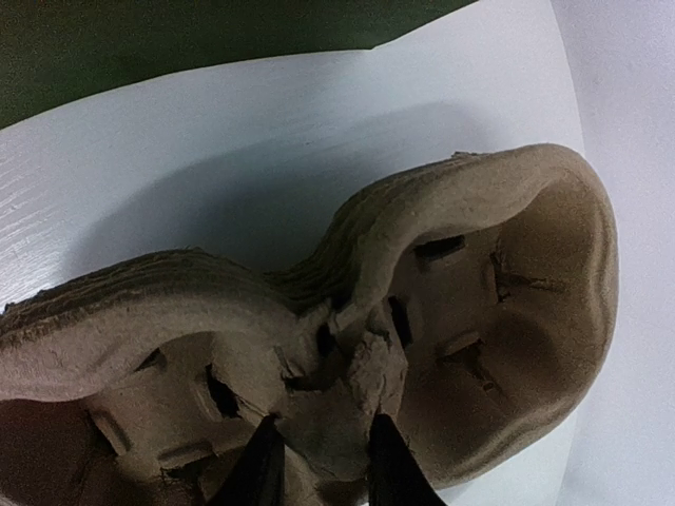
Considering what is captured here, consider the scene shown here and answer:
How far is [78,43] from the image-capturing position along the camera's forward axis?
64mm

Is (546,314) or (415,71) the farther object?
(415,71)

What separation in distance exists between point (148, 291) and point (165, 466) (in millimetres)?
84

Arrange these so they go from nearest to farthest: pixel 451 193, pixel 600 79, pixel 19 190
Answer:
pixel 451 193 < pixel 19 190 < pixel 600 79

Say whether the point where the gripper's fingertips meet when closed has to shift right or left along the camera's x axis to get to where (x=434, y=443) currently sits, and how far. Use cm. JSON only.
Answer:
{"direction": "right", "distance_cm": 3.7}

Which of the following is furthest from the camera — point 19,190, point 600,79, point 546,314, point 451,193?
point 600,79

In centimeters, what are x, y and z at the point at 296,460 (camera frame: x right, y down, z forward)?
(-0.8, 5.6, 8.3)

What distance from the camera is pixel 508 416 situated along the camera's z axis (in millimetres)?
107

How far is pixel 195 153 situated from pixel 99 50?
0.06 meters

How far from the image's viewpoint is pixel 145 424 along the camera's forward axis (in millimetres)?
98

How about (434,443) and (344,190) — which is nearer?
(434,443)

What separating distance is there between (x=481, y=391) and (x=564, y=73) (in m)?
0.25

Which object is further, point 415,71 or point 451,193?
point 415,71

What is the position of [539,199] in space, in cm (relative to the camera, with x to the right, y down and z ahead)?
(7.2, -1.6, 10.6)

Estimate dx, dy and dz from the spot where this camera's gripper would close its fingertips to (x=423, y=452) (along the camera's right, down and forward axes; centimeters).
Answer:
(3.2, 1.6, 1.1)

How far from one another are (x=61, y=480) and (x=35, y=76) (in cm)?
11.5

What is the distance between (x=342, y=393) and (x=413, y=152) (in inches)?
4.89

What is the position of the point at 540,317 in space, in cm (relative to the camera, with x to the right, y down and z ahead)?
(8.5, 2.8, 12.4)

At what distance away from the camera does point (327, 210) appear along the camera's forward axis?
0.495 ft

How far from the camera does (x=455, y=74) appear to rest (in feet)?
0.55

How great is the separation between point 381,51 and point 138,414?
0.18 metres

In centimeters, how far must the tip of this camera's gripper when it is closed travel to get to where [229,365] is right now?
3.4

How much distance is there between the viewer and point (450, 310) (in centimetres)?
13.8

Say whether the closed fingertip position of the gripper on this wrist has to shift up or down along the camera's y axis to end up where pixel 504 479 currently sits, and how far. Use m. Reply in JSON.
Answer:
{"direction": "down", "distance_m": 0.182}

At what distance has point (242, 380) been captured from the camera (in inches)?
3.71

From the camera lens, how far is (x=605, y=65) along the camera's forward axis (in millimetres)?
206

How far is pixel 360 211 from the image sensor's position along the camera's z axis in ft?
0.28
